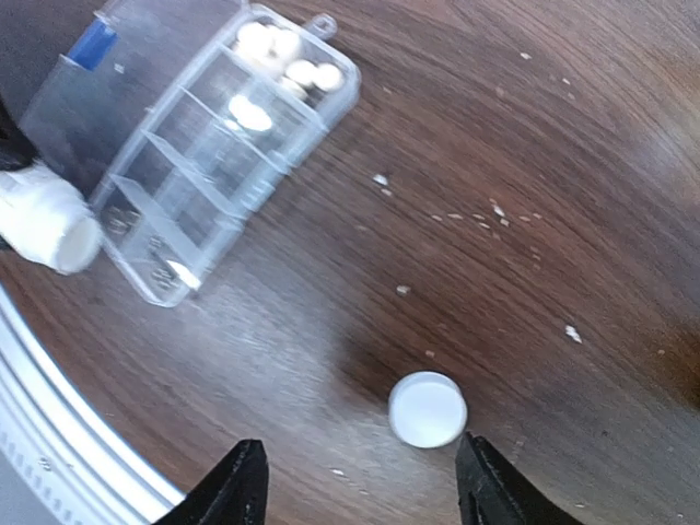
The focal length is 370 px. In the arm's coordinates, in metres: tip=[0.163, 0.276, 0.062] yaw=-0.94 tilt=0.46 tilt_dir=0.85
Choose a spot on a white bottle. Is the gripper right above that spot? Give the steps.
White bottle: pixel (49, 224)
Spot straight below the gripper: (375, 397)
Error right in the image: about -0.099 m
Error up in the image: about 0.068 m
Image right, in the arm's axes = (cos(yaw), sin(yaw)) = (cos(-0.94), sin(-0.94)) = (0.590, -0.808)
Image up, in the arm's axes = (-sin(yaw), cos(yaw)) = (0.808, 0.590)
Move = error right * image right + error up * image up = -0.099 * (0.590, -0.808) + 0.068 * (0.808, 0.590) = (-0.003, 0.120) m
Target = tip + move = (0.163, 0.276) + (-0.003, 0.120) = (0.160, 0.396) m
Length of the move = sqrt((-0.003)^2 + 0.120^2) = 0.120 m
Lined up (within 0.02 m)? 0.120 >= 0.02, so no
